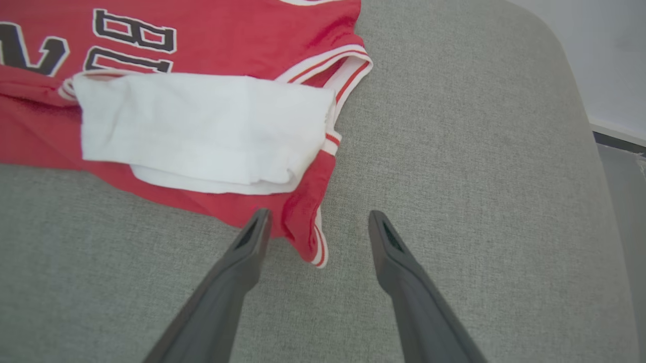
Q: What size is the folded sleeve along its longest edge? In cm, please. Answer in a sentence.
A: A ruler laid along the folded sleeve would read about 11.4cm.
